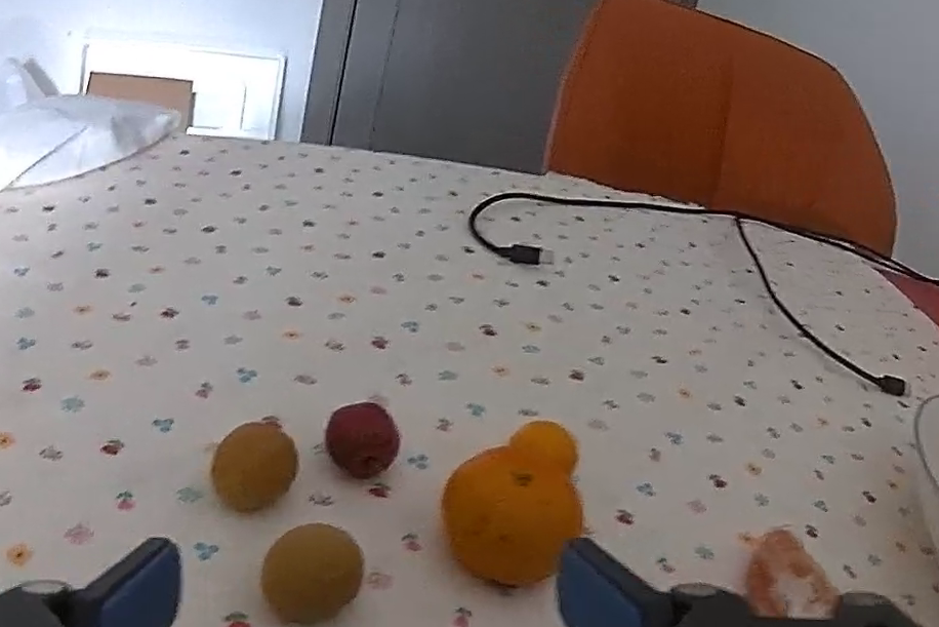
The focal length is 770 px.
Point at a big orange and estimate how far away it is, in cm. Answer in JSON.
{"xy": [512, 506], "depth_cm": 20.9}
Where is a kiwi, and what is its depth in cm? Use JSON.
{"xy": [312, 573], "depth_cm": 19.1}
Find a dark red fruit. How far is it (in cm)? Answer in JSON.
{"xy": [363, 439], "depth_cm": 24.2}
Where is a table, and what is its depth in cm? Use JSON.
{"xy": [486, 321], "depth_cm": 35.4}
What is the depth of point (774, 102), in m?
0.768
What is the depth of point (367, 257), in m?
0.388
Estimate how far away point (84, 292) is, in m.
0.312
